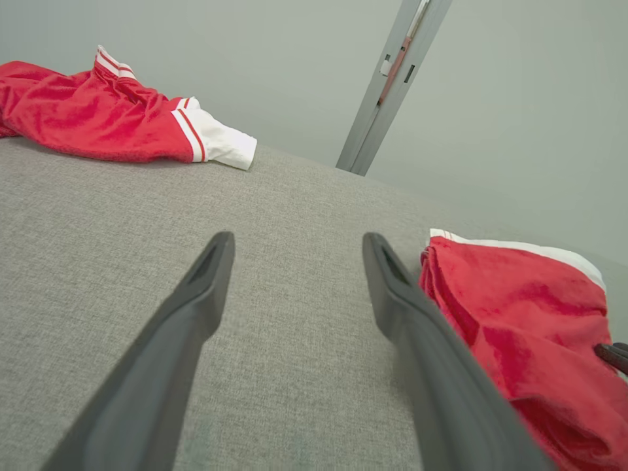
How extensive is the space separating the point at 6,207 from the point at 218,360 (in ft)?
0.616

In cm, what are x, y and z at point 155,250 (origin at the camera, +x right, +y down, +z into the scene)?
(-11.2, 1.1, 21.7)

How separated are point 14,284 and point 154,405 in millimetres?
183

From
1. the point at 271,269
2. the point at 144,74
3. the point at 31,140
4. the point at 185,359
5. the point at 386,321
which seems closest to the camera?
the point at 185,359

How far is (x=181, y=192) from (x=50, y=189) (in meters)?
0.099

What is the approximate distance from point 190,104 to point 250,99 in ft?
1.017

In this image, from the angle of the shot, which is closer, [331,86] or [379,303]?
[379,303]

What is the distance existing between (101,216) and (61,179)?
0.191 feet

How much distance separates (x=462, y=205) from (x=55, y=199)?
2.738 ft

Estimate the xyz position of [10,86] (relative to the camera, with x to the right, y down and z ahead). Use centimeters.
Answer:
(-27.0, -13.3, 24.9)

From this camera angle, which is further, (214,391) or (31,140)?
(31,140)

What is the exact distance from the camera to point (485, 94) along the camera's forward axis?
2.187 ft

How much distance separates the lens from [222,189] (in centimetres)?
29.7

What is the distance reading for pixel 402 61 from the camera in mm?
626

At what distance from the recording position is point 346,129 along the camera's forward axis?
0.703 m

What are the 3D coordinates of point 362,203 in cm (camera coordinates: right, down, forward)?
(5.5, -3.8, 37.1)

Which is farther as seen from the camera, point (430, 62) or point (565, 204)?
point (565, 204)

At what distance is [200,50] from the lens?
1.951ft

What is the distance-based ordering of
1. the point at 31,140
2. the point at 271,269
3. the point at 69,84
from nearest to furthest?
the point at 271,269 → the point at 31,140 → the point at 69,84

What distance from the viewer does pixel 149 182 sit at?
26.9 cm

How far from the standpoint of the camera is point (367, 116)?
68.9 cm

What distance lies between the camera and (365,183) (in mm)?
435

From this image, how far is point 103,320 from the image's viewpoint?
172mm
